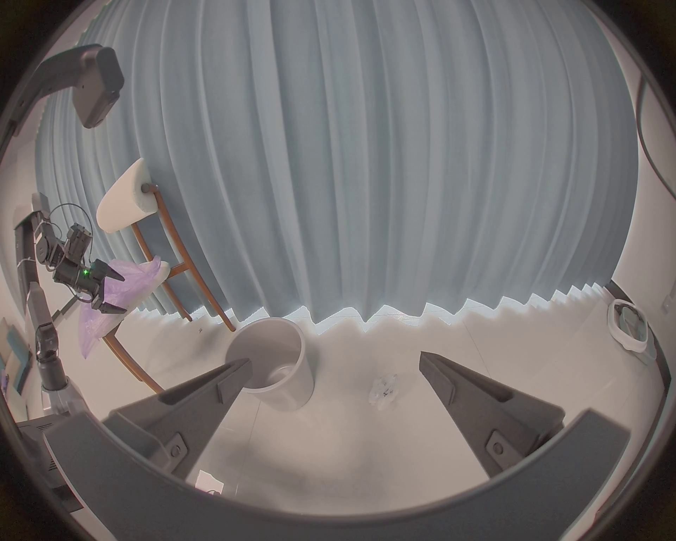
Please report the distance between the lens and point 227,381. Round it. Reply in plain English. Point 227,381 sits 7 centimetres from the camera.
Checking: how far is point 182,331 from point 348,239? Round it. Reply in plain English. The actual distance between point 182,331 and point 348,239 is close to 105 centimetres.
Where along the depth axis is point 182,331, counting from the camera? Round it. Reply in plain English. From the look of it, point 182,331 is 82 centimetres from the camera.
